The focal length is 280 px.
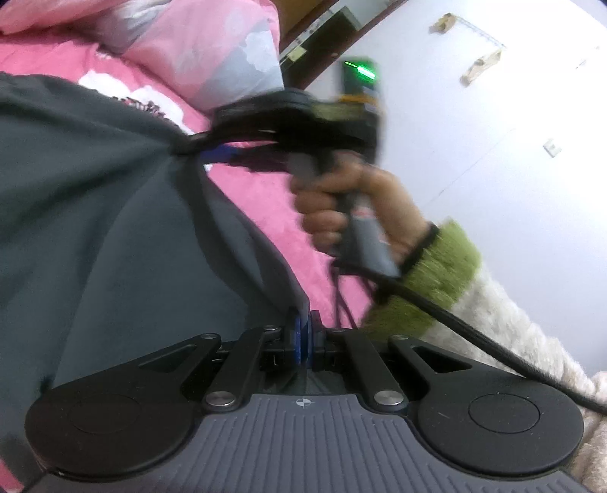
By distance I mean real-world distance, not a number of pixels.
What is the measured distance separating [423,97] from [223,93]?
1.460 meters

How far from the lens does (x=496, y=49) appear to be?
43.47 inches

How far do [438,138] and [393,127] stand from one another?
0.964ft

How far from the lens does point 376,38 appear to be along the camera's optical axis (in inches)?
64.93

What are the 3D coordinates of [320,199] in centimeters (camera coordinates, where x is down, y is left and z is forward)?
(-3.7, -1.4, 24.1)

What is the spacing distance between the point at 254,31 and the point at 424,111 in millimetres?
1351

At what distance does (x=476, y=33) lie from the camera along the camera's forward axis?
1.176 meters

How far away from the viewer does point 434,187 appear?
1359mm

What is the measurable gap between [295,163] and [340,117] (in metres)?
0.061

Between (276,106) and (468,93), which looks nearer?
(276,106)

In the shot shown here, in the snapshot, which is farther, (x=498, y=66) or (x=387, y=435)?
(x=498, y=66)

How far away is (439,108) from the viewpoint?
1360 millimetres

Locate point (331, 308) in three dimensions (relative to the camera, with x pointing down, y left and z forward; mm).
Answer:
(88, -36, 357)

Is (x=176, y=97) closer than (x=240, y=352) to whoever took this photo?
No

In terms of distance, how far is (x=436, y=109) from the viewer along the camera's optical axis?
54.09 inches

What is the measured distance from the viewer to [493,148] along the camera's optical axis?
3.827 feet

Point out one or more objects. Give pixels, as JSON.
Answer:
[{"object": "green cuff", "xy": [436, 273]}, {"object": "dark grey garment", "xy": [114, 234]}]

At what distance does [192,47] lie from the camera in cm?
37.2
